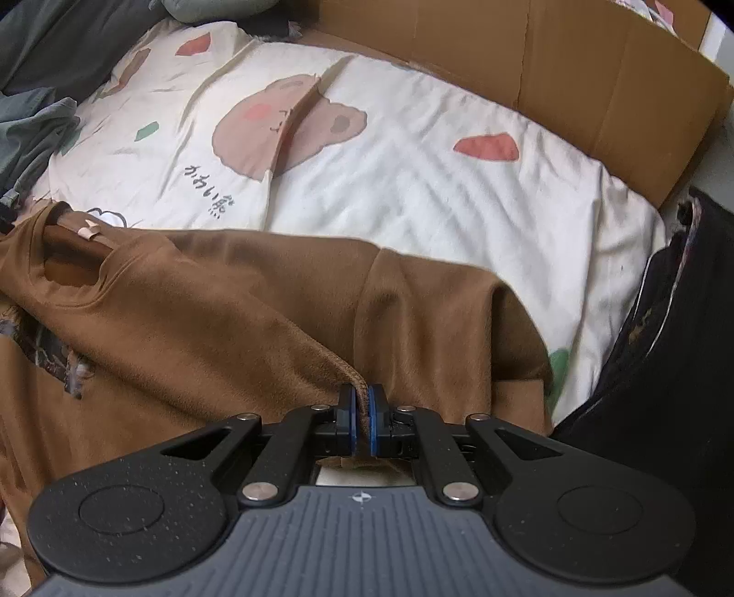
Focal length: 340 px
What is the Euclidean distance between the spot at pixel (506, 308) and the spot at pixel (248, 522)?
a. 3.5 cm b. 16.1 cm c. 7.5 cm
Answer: b
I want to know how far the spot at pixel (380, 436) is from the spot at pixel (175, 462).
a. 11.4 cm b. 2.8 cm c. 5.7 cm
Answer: c
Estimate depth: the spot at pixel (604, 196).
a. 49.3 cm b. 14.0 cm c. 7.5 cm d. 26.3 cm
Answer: d
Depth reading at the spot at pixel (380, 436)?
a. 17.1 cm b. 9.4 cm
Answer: b
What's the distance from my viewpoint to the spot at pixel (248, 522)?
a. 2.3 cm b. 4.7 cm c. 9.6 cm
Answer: b
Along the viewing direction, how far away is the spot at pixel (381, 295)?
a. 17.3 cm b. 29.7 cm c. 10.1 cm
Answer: a
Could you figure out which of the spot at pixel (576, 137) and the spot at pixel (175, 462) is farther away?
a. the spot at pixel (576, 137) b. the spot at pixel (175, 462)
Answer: a
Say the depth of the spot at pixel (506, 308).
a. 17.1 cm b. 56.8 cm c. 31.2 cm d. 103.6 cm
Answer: a
